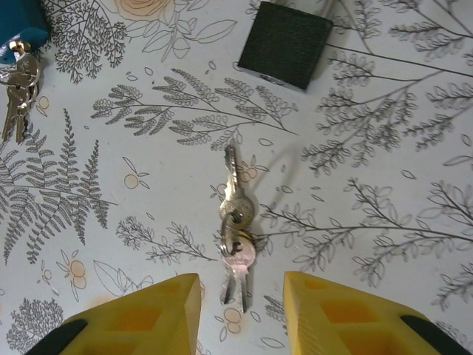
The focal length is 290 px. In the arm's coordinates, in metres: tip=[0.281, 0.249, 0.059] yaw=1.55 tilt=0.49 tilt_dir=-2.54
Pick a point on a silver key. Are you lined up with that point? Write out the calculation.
Silver key: pixel (237, 203)
Going straight down, the gripper lands at: (269, 248)
Gap right in the picture ≈ -0.015 m
Gap up in the picture ≈ 0.021 m
Picture right, in the arm's axes = (cos(yaw), sin(yaw)) = (cos(1.55), sin(1.55)) = (0.021, 1.000)
Picture up, in the arm's axes = (-sin(yaw), cos(yaw)) = (-1.000, 0.021)
Move = gap right × picture right + gap up × picture up = -0.015 × (0.021, 1.000) + 0.021 × (-1.000, 0.021) = (-0.021, -0.015) m
New position = tip + move = (0.281, 0.249) + (-0.021, -0.015) = (0.260, 0.234) m
Distance to move = √((-0.021)² + (-0.015)²) = 0.026 m
Lined up (within 0.02 m)? 0.026 ≥ 0.02, so no
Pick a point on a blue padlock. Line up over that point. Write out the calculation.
Blue padlock: pixel (22, 21)
Going straight down, the gripper lands at: (269, 248)
Gap right in the picture ≈ -0.125 m
Gap up in the picture ≈ 0.116 m
Picture right, in the arm's axes = (cos(yaw), sin(yaw)) = (cos(1.55), sin(1.55)) = (0.021, 1.000)
Picture up, in the arm's axes = (-sin(yaw), cos(yaw)) = (-1.000, 0.021)
Move = gap right × picture right + gap up × picture up = -0.125 × (0.021, 1.000) + 0.116 × (-1.000, 0.021) = (-0.119, -0.123) m
New position = tip + move = (0.281, 0.249) + (-0.119, -0.123) = (0.162, 0.126) m
Distance to move = √((-0.119)² + (-0.123)²) = 0.171 m
Already lined up (within 0.02 m)? 0.171 ≥ 0.02, so no
